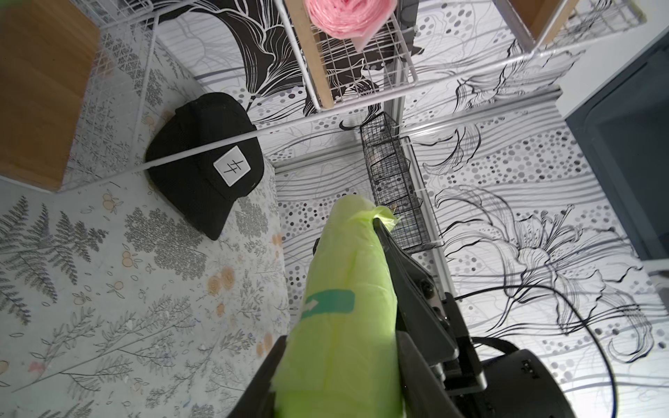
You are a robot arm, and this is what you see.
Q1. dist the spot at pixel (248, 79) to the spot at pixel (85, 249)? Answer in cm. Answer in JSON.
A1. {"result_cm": 41.3}

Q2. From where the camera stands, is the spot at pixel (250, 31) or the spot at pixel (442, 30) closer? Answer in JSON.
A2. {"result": "spot at pixel (250, 31)"}

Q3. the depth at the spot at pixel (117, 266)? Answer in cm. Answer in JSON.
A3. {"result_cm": 24.1}

